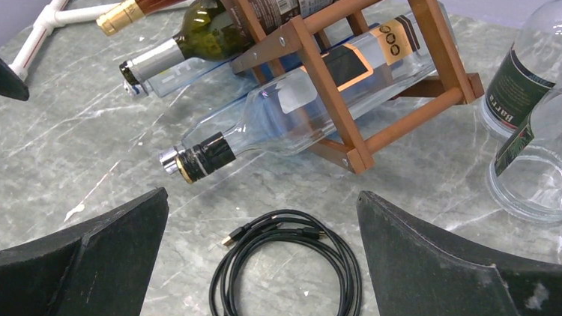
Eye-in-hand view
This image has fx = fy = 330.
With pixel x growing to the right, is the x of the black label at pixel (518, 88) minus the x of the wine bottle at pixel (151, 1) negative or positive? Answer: positive
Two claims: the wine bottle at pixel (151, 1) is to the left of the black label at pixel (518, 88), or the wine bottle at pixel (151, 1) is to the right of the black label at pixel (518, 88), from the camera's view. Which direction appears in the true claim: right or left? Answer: left
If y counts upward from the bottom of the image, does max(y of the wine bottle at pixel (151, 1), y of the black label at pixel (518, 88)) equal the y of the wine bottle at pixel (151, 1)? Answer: yes
